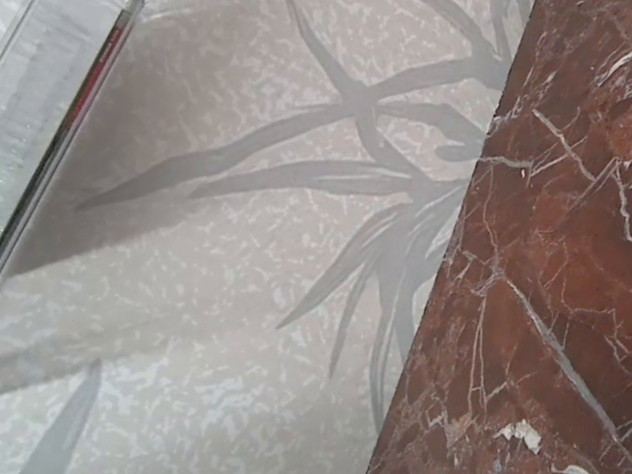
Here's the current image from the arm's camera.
[request] What's the depth of the surface at [325, 171] in this frame? I need it in centimetres. Just the number.
[reply] 68.0
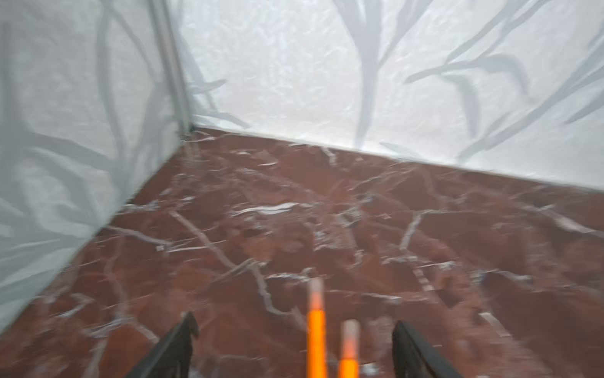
[request] What's the depth of the surface at [96, 126] in this frame? I need it in centimetres. Just the number.
[reply] 38.7
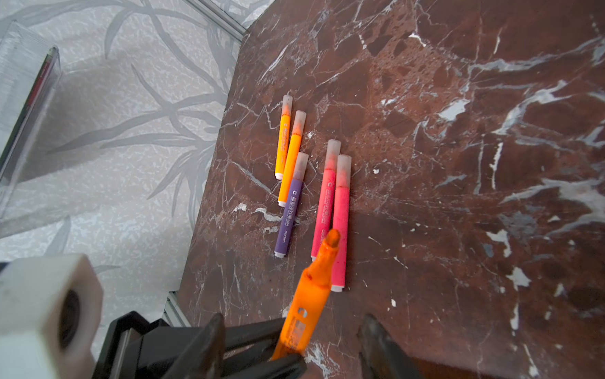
[request] What's the depth of the surface at [39, 178] in this frame? I need it in centimetres. Just the number.
[reply] 43.5
